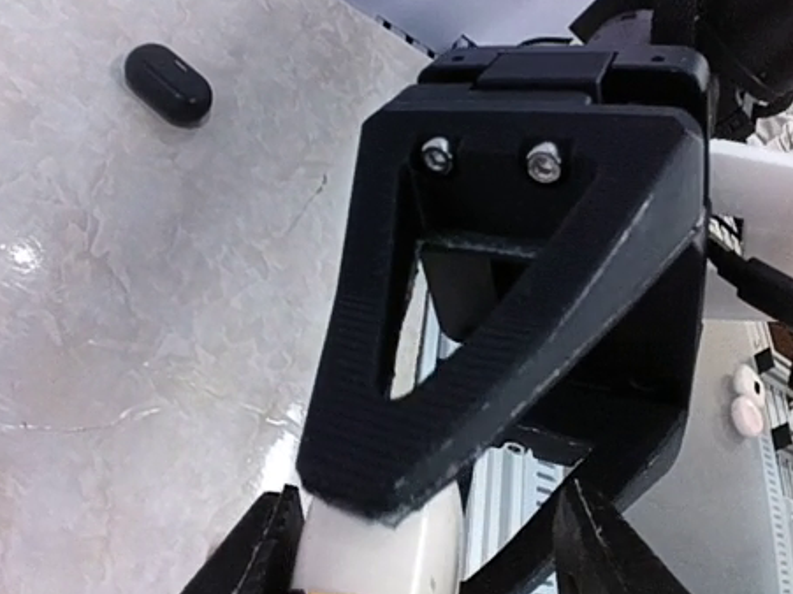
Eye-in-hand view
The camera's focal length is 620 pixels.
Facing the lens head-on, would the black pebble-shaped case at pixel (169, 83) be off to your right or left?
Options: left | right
right
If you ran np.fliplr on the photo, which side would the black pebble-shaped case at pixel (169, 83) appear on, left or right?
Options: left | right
right
